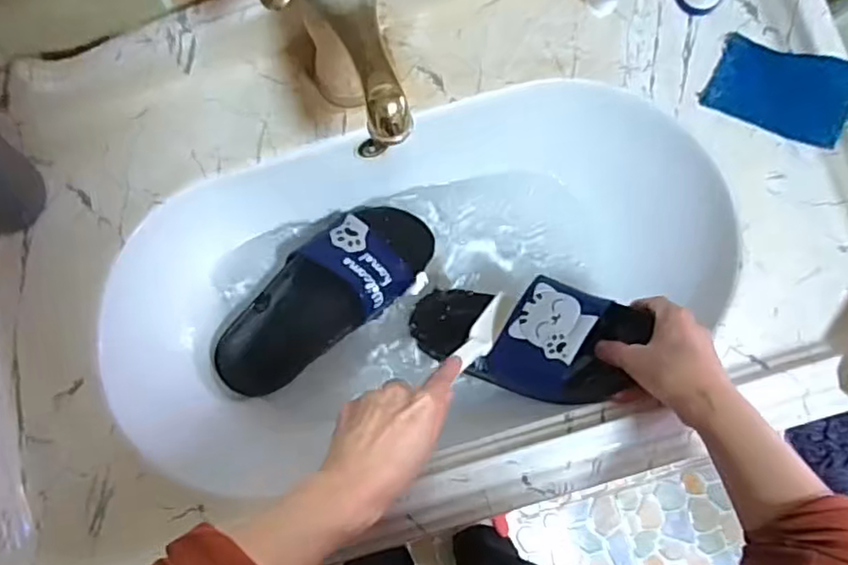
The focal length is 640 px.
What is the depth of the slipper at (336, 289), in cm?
63.7
